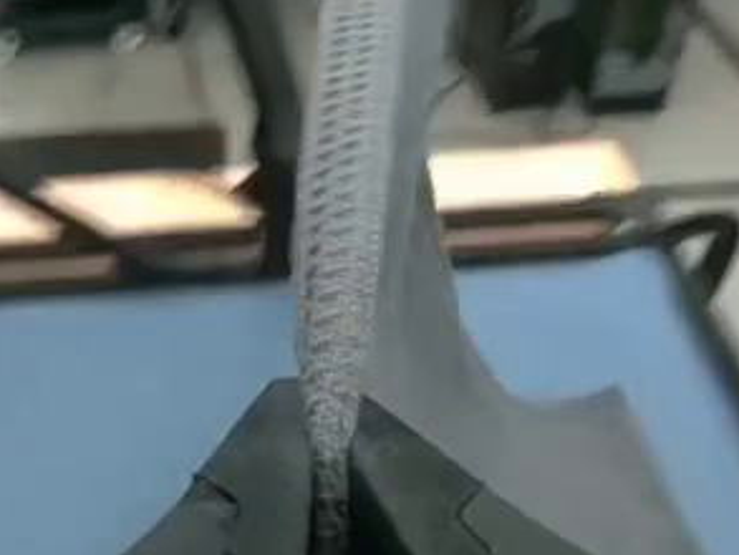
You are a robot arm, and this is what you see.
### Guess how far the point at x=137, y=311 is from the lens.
Around 31.0 in.

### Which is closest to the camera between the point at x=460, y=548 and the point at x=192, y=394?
The point at x=460, y=548 is closer.

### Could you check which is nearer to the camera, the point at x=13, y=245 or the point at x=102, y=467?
The point at x=102, y=467 is closer.

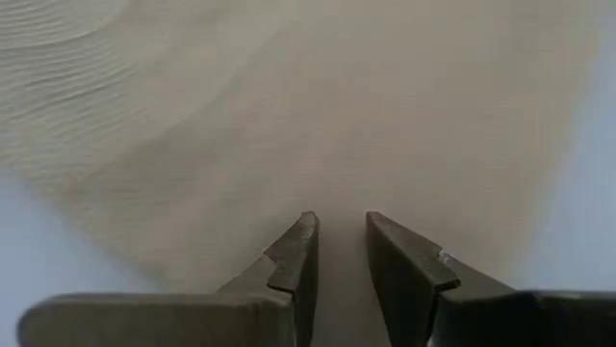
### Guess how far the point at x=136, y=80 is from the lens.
Around 5.1 in.

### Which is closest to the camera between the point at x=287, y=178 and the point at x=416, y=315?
The point at x=416, y=315 is closer.

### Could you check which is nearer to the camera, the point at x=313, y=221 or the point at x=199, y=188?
The point at x=313, y=221 is closer.

